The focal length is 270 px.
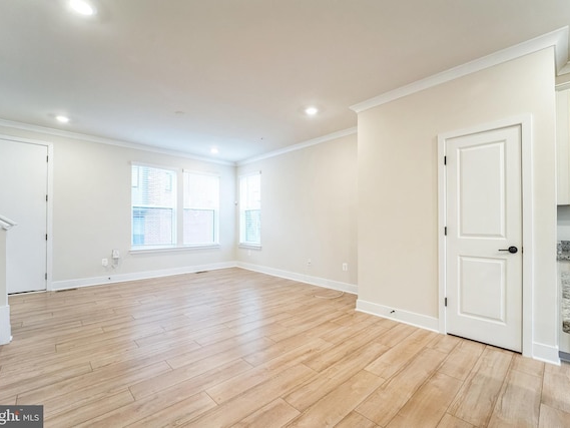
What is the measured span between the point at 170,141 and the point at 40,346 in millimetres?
3695

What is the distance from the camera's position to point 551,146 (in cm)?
212

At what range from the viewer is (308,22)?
2.05 metres

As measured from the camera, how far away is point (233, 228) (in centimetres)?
694

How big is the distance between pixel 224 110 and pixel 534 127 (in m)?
3.34

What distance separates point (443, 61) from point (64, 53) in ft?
11.3

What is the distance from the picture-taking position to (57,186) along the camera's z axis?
4.69m

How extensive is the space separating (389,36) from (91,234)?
542cm

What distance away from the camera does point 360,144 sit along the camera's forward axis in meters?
3.47

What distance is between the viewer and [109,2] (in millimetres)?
1905

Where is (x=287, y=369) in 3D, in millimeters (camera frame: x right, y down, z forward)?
(20, 1211, 2118)

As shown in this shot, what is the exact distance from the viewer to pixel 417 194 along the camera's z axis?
2.91 meters

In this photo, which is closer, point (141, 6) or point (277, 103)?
point (141, 6)

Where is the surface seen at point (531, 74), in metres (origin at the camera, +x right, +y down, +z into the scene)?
(2.09, -1.18, 2.22)

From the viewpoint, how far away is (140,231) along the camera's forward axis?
5.52 meters

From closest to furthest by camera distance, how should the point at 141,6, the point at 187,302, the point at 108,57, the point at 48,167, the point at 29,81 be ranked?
the point at 141,6 < the point at 108,57 < the point at 29,81 < the point at 187,302 < the point at 48,167

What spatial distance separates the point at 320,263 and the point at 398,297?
1.93m

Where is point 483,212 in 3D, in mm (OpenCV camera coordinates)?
(1857, -9, 2468)

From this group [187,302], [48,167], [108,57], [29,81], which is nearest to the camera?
[108,57]

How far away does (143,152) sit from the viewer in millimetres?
5518

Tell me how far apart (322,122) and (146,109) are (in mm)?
2462

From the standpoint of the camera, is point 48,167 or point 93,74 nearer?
point 93,74

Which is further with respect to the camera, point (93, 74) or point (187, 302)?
point (187, 302)
